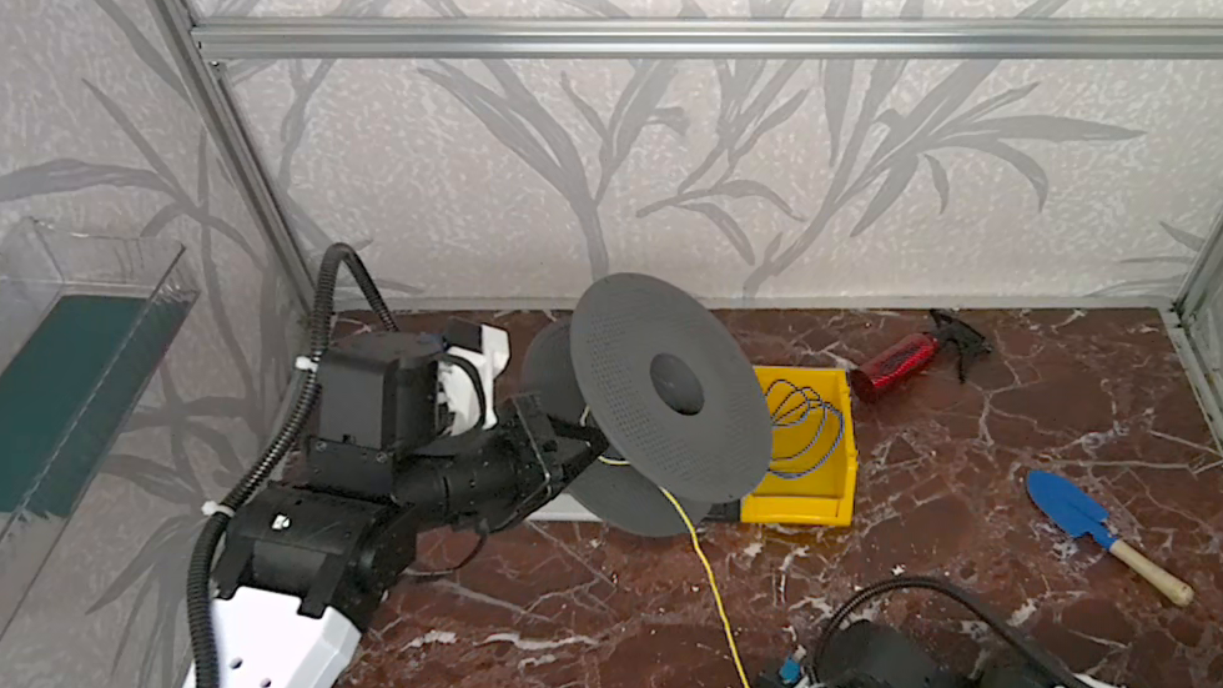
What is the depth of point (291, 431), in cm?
52.4
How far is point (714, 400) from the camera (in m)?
0.729
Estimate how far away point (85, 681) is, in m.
0.833
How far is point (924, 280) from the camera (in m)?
1.261
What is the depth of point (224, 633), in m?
0.453
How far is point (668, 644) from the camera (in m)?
0.937
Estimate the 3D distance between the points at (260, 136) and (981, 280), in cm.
92.6
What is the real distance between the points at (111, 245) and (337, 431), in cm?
52.7
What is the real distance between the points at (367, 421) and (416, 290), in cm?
79.6
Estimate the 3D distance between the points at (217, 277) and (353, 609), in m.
0.730
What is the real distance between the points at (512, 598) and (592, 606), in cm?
8.5
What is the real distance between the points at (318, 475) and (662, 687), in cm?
48.2
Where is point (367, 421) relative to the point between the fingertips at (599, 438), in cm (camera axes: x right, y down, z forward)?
-10.6, -2.1, -19.2
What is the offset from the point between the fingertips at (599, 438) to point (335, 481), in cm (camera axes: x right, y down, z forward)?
-13.0, 1.4, -17.9
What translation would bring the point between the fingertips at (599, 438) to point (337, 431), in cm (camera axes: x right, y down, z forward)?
-12.5, -1.5, -18.8
